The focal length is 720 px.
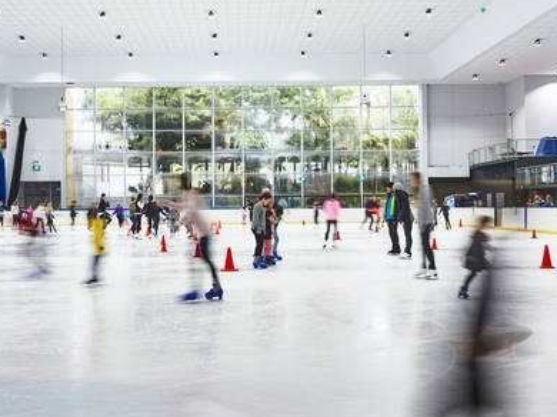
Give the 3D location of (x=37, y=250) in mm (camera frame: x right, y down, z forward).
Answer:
(-5838, 1004, 17499)

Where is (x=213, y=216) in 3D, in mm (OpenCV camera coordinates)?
(-3188, 353, 35248)

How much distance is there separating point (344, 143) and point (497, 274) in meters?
34.1

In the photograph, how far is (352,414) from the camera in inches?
157

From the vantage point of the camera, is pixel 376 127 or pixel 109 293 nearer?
pixel 109 293

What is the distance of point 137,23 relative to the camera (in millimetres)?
27926

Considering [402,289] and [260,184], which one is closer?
[402,289]

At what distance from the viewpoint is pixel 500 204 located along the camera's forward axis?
3474mm

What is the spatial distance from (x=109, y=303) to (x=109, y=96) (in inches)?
1181

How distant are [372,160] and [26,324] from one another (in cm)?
3124

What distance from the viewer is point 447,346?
5752mm

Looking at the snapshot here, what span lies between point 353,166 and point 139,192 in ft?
36.4

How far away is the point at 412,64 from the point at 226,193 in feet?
37.4

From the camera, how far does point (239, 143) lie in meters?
37.1

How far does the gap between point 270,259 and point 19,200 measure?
2675 cm

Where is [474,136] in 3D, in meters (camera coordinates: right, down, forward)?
(10.14, -3.75, 36.89)

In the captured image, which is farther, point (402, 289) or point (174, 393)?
point (402, 289)

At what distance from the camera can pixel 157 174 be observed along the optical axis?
121ft

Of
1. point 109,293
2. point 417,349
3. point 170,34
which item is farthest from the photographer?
point 170,34

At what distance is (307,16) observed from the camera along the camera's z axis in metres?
27.0

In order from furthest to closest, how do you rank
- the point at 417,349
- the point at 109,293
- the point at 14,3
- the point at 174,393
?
the point at 14,3, the point at 109,293, the point at 417,349, the point at 174,393

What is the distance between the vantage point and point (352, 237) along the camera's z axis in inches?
876

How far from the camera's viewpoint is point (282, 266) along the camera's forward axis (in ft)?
41.9
